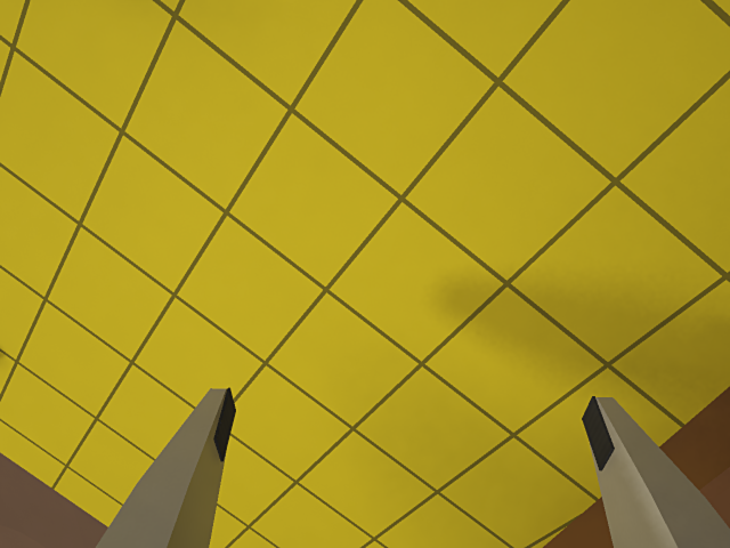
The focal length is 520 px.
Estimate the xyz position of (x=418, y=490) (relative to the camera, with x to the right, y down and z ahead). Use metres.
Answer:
(0.021, 0.086, 0.208)

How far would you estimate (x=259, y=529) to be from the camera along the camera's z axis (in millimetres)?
241

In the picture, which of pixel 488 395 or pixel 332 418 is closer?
pixel 488 395

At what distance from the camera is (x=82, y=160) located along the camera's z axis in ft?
0.590

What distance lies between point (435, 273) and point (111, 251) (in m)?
0.119

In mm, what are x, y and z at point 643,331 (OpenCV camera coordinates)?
(85, 18, 160)

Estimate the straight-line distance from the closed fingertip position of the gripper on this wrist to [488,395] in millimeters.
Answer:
62

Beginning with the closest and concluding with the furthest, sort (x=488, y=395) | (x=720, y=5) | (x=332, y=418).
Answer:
(x=720, y=5), (x=488, y=395), (x=332, y=418)

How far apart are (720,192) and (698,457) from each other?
0.259 ft

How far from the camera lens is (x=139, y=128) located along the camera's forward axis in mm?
170

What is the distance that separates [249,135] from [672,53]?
117 millimetres

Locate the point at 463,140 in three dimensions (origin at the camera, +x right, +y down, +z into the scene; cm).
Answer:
(2.8, -3.8, 14.9)

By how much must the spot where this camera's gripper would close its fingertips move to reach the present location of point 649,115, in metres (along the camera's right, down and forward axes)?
(0.062, -0.073, 0.005)

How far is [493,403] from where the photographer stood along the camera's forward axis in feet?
0.601

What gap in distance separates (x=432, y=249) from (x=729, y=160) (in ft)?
0.267

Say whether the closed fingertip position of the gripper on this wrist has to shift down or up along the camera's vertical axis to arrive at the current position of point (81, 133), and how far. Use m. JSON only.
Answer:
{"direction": "up", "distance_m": 0.079}

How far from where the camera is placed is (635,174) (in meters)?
0.142

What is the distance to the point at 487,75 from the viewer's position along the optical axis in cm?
14.0

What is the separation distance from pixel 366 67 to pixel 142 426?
179mm

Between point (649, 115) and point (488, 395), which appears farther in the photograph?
point (488, 395)

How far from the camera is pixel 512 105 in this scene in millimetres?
142

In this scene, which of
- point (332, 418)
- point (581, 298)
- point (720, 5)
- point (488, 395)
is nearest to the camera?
point (720, 5)

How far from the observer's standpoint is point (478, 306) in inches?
6.65

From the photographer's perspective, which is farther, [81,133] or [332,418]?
[332,418]

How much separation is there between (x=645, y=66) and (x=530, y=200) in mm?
43

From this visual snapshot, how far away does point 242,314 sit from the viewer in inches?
7.55

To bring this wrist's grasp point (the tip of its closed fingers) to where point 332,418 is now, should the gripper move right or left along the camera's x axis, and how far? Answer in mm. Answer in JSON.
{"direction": "left", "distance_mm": 24}
